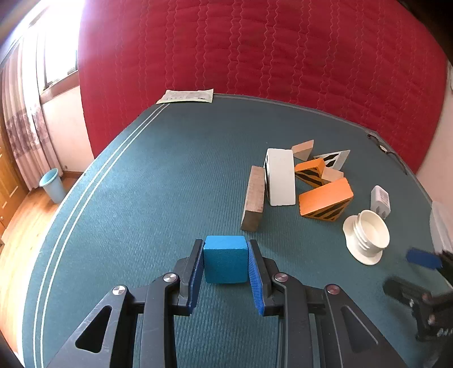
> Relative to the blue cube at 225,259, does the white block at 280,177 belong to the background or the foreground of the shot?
The background.
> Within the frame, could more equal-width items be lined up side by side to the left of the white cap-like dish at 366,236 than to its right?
Yes.
